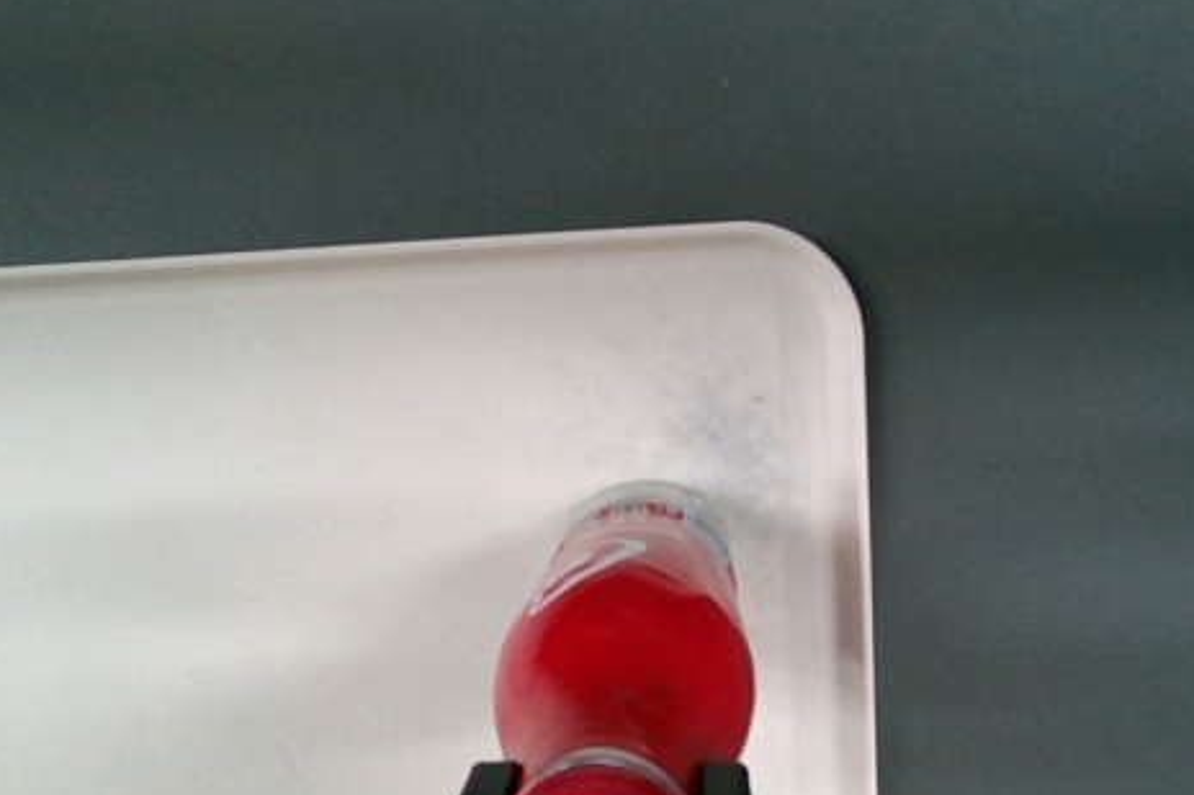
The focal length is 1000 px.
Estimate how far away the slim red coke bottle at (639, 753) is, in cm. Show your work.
Real span ≈ 4.0 cm
Opposite edges: (503, 750), (737, 756)
Apparent span = √((737 - 503)² + (756 - 750)²) = 234 px
Depth = focal length · real span / apparent span = 1000 · 4.0 / 234 = 17.1 cm
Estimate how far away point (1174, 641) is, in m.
0.300
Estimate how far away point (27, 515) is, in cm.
30.1
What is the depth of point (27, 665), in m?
0.307
